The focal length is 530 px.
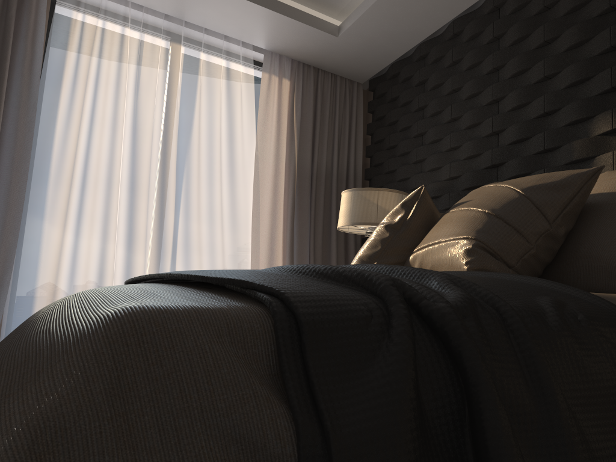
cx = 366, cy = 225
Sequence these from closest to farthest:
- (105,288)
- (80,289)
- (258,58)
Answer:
(105,288), (80,289), (258,58)

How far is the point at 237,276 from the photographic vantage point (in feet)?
2.23

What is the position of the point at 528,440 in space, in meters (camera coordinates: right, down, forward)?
(0.18, 0.24, 0.59)

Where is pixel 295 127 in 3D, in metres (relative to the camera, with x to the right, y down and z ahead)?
(-0.56, -0.78, 4.23)

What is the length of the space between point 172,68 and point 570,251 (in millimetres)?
3111

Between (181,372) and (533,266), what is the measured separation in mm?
1296

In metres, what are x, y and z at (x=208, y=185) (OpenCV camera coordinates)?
(-1.14, -0.29, 3.83)

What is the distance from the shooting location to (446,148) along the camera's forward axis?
3.52 m

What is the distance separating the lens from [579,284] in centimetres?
158

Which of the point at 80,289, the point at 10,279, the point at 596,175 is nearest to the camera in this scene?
the point at 596,175

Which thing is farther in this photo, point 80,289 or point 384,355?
point 80,289

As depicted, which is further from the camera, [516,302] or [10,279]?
[10,279]

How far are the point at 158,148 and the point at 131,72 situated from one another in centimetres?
54

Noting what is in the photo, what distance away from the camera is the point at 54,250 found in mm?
3170

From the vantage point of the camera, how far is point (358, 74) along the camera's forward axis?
4544 millimetres

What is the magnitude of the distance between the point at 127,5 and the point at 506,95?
8.42ft

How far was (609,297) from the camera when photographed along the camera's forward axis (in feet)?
3.57

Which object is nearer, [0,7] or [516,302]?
[516,302]

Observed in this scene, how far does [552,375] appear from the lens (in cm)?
63

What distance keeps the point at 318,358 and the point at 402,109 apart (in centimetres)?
377

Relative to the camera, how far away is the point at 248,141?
4.07m

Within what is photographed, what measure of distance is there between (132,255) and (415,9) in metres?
2.46

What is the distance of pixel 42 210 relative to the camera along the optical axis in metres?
3.18
